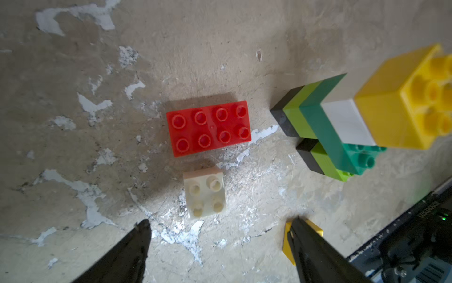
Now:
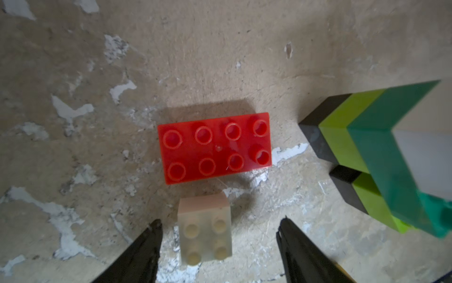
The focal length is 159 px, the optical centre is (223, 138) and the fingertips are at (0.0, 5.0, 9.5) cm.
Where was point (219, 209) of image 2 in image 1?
[215, 174]
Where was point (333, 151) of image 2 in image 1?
[294, 126]
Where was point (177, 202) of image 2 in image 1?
[180, 176]
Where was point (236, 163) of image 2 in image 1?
[225, 138]
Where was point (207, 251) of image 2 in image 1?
[208, 206]
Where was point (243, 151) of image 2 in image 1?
[230, 129]
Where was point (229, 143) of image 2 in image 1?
[219, 124]
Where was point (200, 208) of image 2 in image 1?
[200, 175]
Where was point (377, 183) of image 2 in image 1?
[322, 145]
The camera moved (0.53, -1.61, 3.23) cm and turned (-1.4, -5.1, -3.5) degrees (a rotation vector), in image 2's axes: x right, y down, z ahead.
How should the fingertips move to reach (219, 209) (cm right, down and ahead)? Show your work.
In image 1: (215, 174)
Lens distortion: small
With the camera's turn undone = (215, 174) rotated by (1.4, 5.1, 3.5) degrees = (227, 170)
Parallax in y = 170 - 209 = -39 px
Pixels from centre = 170 - 138 = 32 px
Depth = (focal length · move down - pixels from centre · move ahead) / parallax = (159 · (-1.61) - 32 · 3.23) / (-39) = (-255.99 - 103.36) / (-39) = -359.35 / (-39) = 9.2 cm
Right of the camera ≈ -0.3 cm
Down from the camera ≈ 3.8 cm
Offset = (right, down, depth) - fingertips = (-0.3, 3.8, 9.2) - (0.0, 5.0, 9.5) = (-0.3, -1.2, -0.3) cm
Between the fingers? maybe
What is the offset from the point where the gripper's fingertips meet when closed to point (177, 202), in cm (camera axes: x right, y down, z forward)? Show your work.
In image 1: (180, 176)
Lens distortion: small
With the camera's turn undone = (180, 176) rotated by (1.4, 5.1, 3.5) degrees = (193, 169)
Parallax in y = 169 - 202 = -33 px
Pixels from centre = 169 - 138 = 31 px
Depth = (focal length · move down - pixels from centre · move ahead) / parallax = (159 · (-1.61) - 31 · 3.23) / (-33) = (-255.99 - 100.13) / (-33) = -356.12 / (-33) = 10.8 cm
Right of the camera ≈ -3.2 cm
Down from the camera ≈ 4.1 cm
Offset = (right, down, depth) - fingertips = (-3.2, 4.1, 10.8) - (0.0, 5.0, 9.5) = (-3.2, -0.9, 1.3) cm
Between the fingers? no
